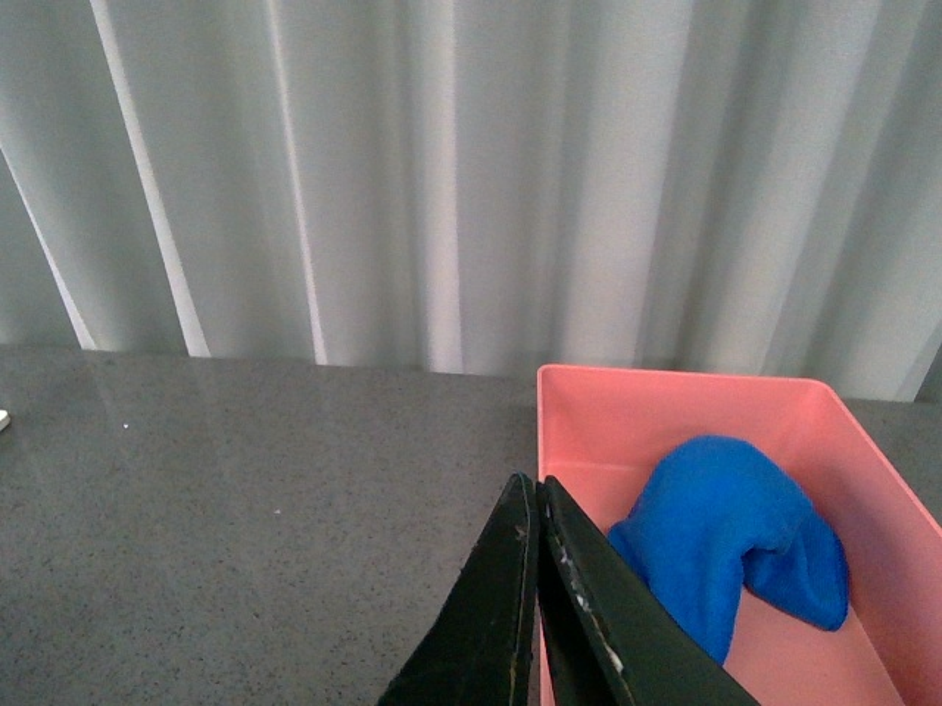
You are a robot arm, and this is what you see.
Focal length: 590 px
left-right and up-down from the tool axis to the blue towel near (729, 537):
15.9 centimeters to the right and 22.0 centimeters down
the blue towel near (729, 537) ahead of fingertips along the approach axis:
19.5 centimeters
